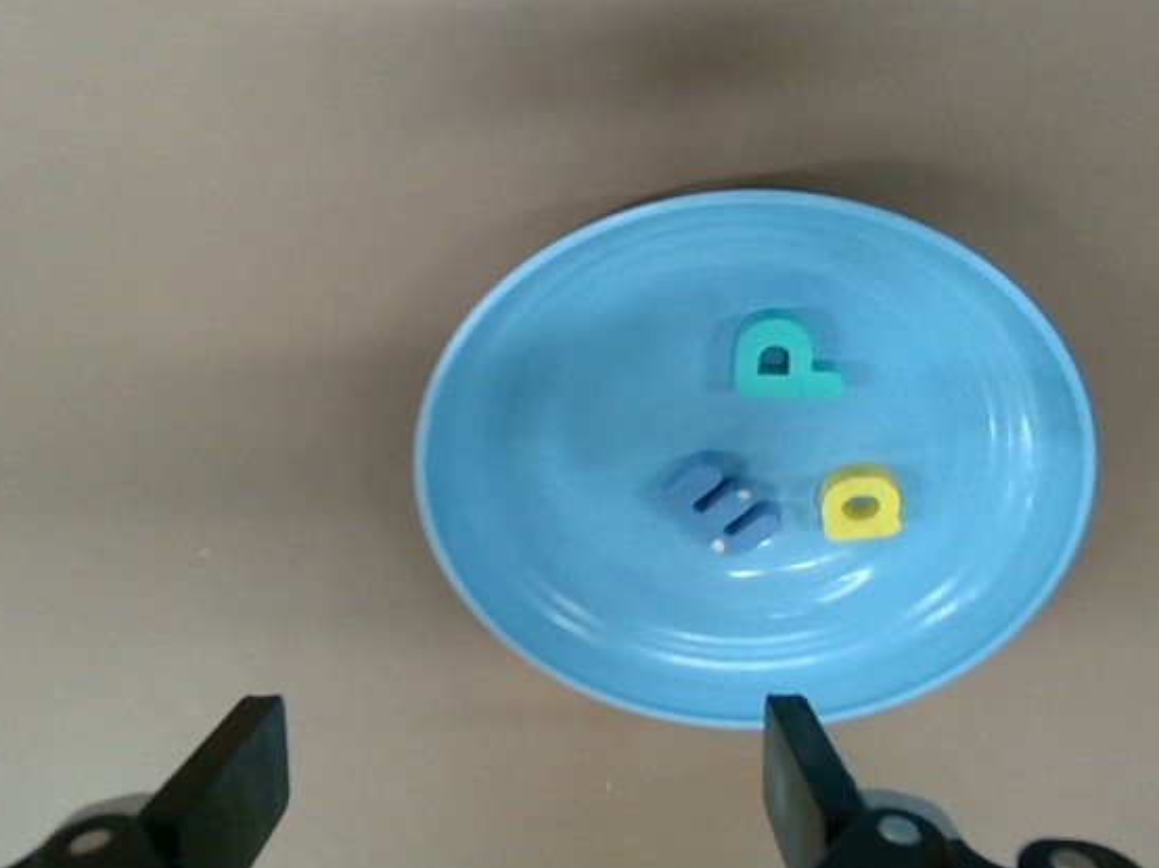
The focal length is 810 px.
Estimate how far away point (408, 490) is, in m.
0.291
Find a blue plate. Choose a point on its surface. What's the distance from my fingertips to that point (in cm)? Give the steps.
Where the fingertips would meet: pixel (528, 712), depth ≈ 16.4 cm
Blue plate: pixel (580, 385), depth ≈ 25.2 cm
Ahead = object depth − fingertip depth = 25.2 − 16.4 = 8.8 cm
Right of the fingertips ≈ 1.1 cm
Down from the fingertips ≈ -6.9 cm
Distance = √(ahead² + right² + down²) = √(8.8² + 1.1² + (-6.9)²) = 11.2 cm
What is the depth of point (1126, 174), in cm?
20.7
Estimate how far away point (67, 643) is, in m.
0.361
